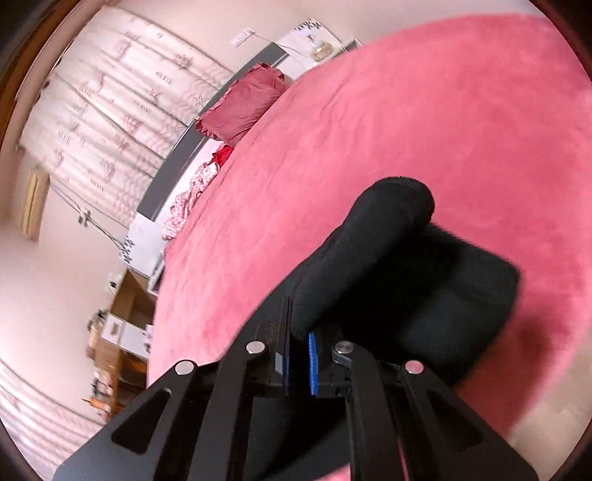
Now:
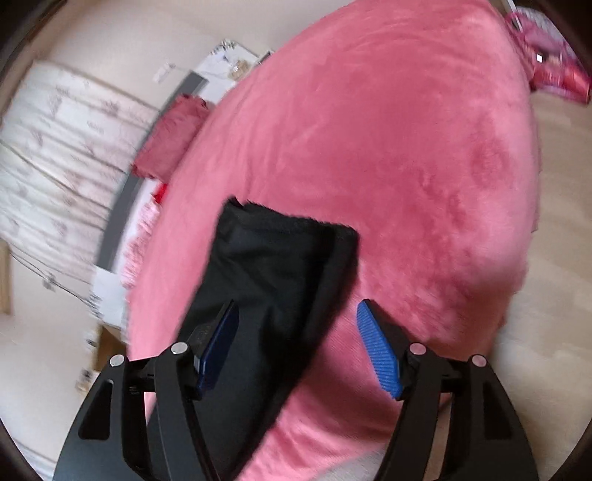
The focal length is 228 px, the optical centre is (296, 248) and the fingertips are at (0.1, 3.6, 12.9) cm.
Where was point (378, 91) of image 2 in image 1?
[525, 139]
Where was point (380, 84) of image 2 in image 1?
[526, 132]
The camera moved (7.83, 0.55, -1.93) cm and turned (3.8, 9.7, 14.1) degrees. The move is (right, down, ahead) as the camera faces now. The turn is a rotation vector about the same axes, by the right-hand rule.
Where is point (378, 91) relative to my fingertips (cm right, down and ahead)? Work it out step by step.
Same point in image 1: (525, 139)
Lens distortion: too large to triangulate
Depth by eye ~ 16.1 cm
Right of the camera ~ 7.5 cm
Down from the camera ~ -14.3 cm
From the fingertips = (right, down, depth) - fingertips = (7.5, -14.3, 16.1) - (0.1, 3.6, 12.9) = (7.4, -17.9, 3.2) cm
Between the fingers? no
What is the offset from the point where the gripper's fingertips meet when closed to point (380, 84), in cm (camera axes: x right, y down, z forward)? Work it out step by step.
Same point in image 1: (526, 132)
Lens distortion: too large to triangulate
Depth by eye ~ 16.3 cm
Right of the camera ~ 8.0 cm
Down from the camera ~ -15.6 cm
From the fingertips = (right, down, depth) - fingertips = (8.0, -15.6, 16.3) - (0.1, 3.6, 12.9) = (7.9, -19.2, 3.4) cm
Between the fingers? no
